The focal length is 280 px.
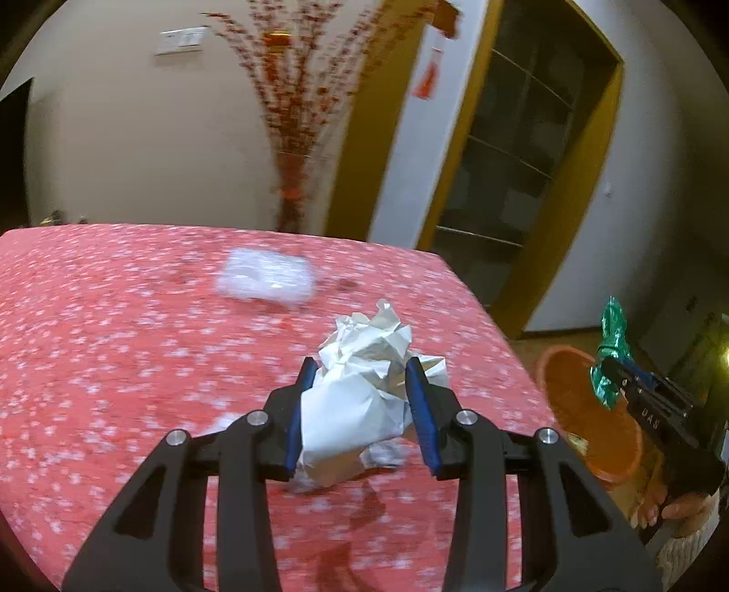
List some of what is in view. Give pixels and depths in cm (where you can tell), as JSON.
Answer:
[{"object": "green bag", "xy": [612, 346]}, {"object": "red flowered tablecloth", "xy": [136, 341], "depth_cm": 21.2}, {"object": "crumpled white paper ball", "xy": [360, 392], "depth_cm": 9.1}, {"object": "bin", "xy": [588, 410], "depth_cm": 39.5}, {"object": "yellow-framed door", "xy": [524, 159], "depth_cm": 123.6}, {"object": "clear crumpled plastic wrapper", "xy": [267, 277]}]

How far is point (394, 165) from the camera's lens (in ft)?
2.91

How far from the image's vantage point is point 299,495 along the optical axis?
0.16 m

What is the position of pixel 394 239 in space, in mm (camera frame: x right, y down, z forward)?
(121, -227, 1066)

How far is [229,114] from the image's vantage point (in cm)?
63.6

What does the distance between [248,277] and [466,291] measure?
0.35m

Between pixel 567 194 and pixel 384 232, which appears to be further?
pixel 567 194

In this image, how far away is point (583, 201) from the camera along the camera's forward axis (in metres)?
1.12

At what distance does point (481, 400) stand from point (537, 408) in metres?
0.09

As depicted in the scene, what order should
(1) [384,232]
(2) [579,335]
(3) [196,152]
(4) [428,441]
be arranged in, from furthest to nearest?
(2) [579,335] → (1) [384,232] → (3) [196,152] → (4) [428,441]

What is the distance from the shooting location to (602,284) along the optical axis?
1.67m

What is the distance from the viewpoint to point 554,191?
4.352ft

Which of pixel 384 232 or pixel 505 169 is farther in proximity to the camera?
pixel 505 169

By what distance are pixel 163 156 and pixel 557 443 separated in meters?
1.04

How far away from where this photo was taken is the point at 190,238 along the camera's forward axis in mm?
391

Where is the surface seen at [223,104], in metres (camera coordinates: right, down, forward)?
(-0.418, -0.581, 0.610)

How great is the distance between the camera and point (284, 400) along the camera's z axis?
3.30 inches

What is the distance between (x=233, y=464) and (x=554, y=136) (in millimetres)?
1871
